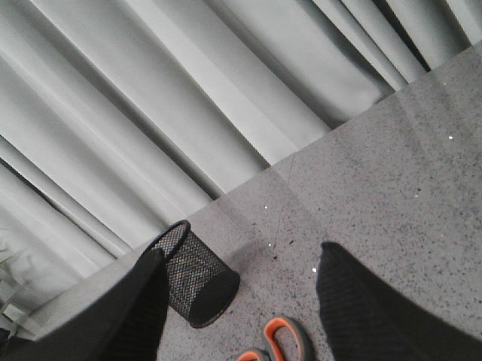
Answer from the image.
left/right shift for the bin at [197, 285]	left by 0.048 m
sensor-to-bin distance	0.406 m
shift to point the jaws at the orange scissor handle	right by 0.036 m / down by 0.182 m
